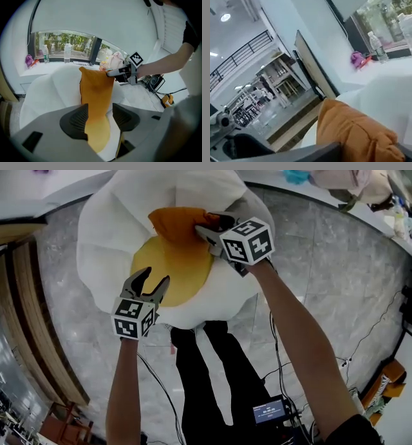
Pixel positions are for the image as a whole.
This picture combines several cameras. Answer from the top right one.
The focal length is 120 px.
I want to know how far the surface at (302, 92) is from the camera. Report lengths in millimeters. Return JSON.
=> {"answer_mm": 2478}
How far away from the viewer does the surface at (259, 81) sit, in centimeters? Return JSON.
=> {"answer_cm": 650.8}
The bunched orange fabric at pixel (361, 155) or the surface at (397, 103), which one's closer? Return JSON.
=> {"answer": "bunched orange fabric at pixel (361, 155)"}
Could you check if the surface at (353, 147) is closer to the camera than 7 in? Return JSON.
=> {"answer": true}
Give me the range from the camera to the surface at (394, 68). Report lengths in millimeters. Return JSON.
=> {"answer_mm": 501}
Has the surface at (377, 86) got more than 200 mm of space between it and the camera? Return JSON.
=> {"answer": true}
